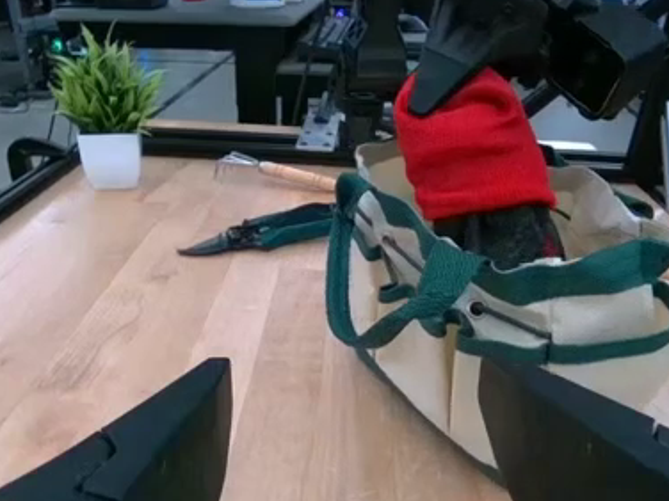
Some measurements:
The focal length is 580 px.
<question>Check whether the distance from the camera to the red-black glove at (x=470, y=144) exceeds 0.7 m. True or false?</question>
<answer>false</answer>
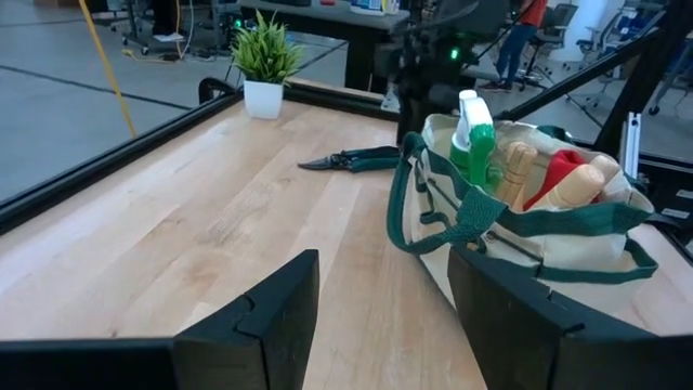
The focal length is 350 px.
<question>Check whether the distance from the camera to the green-white spray bottle at (x=473, y=133) exceeds 0.1 m. True or false?</question>
<answer>true</answer>
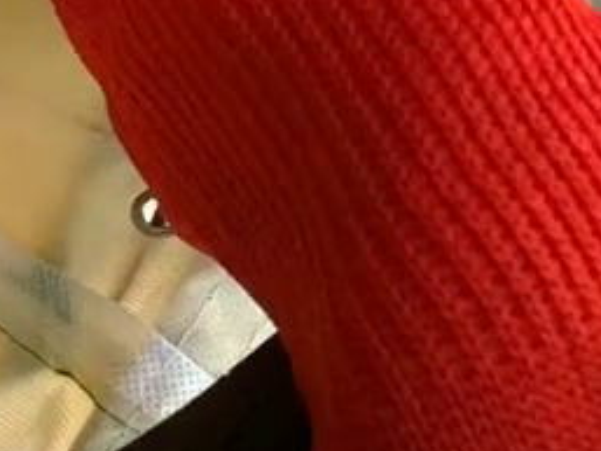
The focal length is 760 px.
<question>Check whether the distance from the camera to the red cuff at (x=389, y=103) exceeds 0.087 m. True or false?</question>
<answer>false</answer>
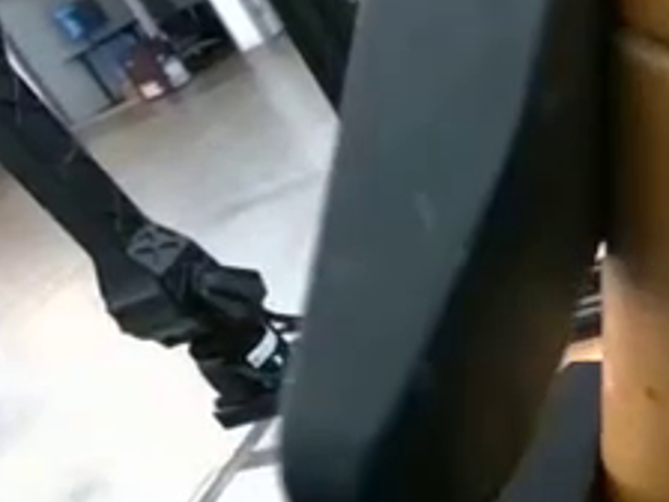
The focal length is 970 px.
<question>Check whether the distance from the camera to the surface at (x=586, y=234) exceeds 0.098 m. True or false?</question>
<answer>false</answer>
